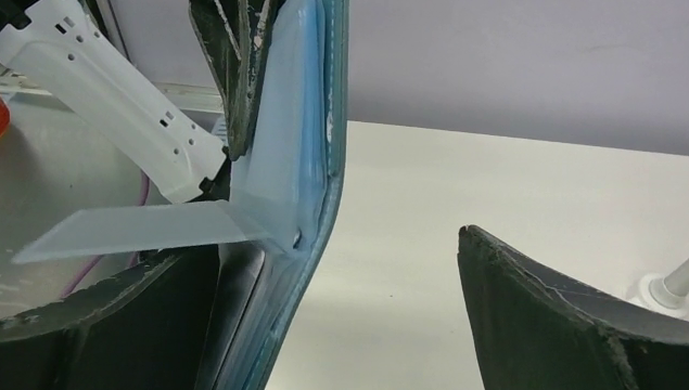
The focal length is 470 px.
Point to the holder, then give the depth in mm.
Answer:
(303, 158), 118 mm

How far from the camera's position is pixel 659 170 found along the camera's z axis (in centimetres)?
68.5

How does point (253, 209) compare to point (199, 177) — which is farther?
point (199, 177)

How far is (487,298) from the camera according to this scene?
0.118 m

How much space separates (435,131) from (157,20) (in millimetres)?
452

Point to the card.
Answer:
(140, 231)

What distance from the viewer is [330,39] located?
117 millimetres

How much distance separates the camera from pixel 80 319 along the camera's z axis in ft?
0.250

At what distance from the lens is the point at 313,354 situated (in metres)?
0.491

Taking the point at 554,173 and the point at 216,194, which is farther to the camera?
the point at 554,173

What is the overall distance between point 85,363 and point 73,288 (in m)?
0.532

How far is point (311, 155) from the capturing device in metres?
0.117

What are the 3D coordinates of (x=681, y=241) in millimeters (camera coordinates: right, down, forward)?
(435, 59, 603)

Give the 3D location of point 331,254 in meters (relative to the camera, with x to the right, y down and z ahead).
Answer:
(-0.016, 0.071, 0.572)

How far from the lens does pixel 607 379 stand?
6.5cm

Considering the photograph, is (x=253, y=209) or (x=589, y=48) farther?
(x=589, y=48)

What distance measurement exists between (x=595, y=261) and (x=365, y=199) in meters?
0.295

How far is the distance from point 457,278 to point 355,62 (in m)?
0.356

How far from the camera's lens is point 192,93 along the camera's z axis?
760 mm
